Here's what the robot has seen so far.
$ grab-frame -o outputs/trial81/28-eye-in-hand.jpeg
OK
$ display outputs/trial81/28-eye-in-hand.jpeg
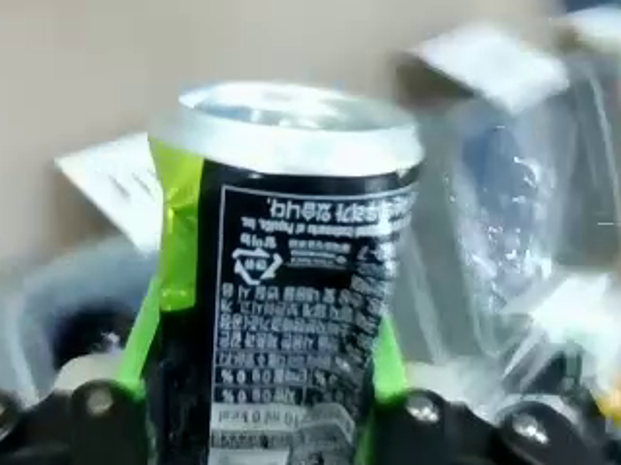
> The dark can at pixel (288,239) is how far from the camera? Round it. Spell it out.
twelve centimetres
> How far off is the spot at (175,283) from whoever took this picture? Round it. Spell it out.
twelve centimetres
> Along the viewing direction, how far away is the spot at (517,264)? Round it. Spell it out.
seventy-seven centimetres
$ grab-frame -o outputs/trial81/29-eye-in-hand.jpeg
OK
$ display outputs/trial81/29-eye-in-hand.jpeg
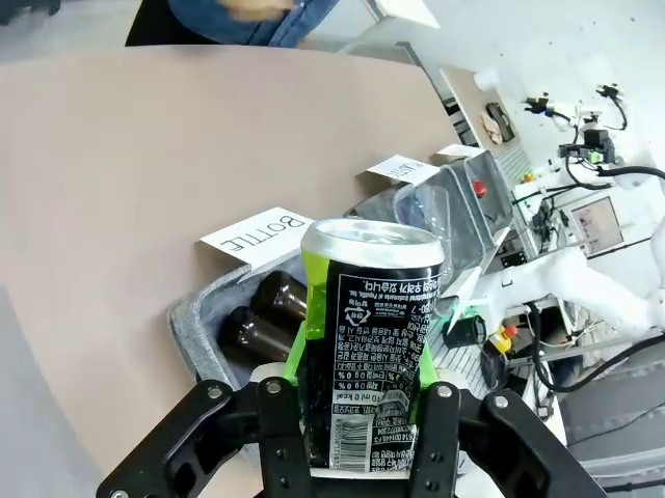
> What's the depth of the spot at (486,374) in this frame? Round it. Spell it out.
one hundred eleven centimetres
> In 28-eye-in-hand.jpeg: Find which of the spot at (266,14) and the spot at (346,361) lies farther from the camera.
the spot at (266,14)
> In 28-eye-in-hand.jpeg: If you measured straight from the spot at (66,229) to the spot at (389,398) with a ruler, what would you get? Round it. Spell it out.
thirty-six centimetres
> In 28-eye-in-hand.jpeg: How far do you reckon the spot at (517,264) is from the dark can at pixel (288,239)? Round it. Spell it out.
seventy centimetres
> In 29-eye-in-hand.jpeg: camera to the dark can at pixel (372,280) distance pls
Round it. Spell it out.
eleven centimetres
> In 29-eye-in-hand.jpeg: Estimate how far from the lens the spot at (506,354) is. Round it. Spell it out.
one hundred fifteen centimetres
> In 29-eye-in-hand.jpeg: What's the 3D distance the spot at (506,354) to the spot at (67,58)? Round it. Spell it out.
one hundred thirty-six centimetres
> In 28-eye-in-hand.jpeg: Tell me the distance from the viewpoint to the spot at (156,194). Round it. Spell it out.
forty-one centimetres
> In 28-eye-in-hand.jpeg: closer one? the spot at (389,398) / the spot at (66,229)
the spot at (389,398)
